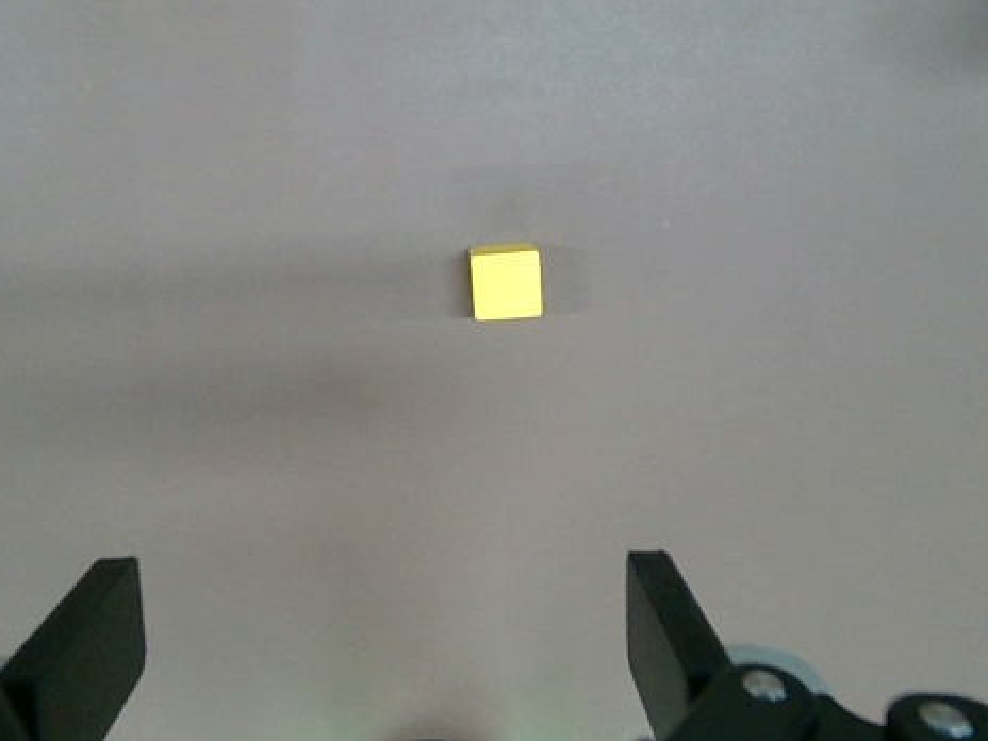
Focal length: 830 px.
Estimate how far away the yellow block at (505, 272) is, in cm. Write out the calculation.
Physical span ≈ 5.3 cm
Edge pixels: (504, 246), (508, 319)
Span in the image = √((508 − 504)² + (319 − 246)²) = 73 px
Depth = focal length × physical span / span in the image = 830 × 5.3 / 73 = 60.3 cm
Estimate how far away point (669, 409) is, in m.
0.665
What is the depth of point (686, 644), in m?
0.117
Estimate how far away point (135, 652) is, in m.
0.146
